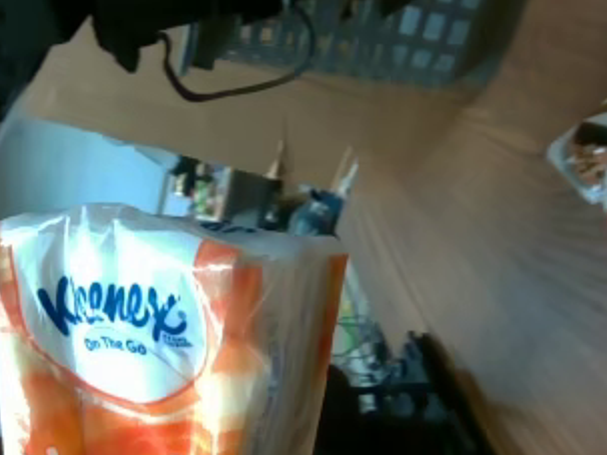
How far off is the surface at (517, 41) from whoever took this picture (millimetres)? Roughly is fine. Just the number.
610

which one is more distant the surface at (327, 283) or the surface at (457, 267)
surface at (457, 267)

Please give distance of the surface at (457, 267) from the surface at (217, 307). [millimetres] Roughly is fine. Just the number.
544

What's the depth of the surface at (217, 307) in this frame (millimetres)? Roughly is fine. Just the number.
86

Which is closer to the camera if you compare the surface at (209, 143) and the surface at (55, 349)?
surface at (55, 349)

